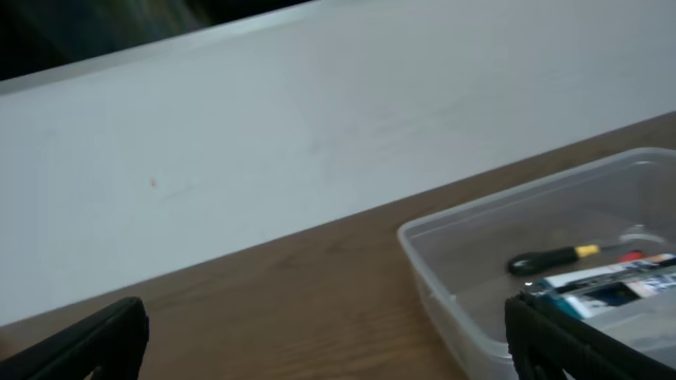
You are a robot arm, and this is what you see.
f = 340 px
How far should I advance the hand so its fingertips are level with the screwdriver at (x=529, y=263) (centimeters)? 24.1
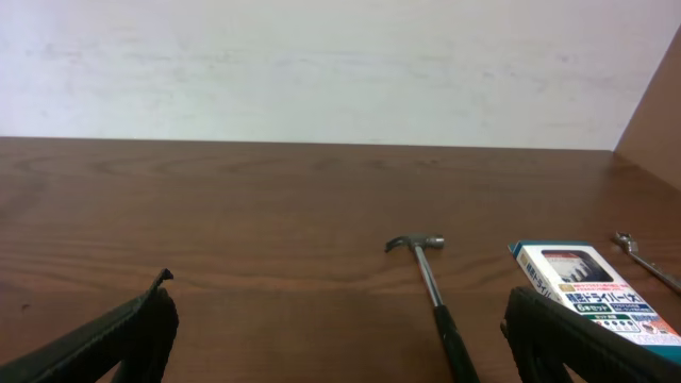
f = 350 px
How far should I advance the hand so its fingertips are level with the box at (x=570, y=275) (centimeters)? 19.0
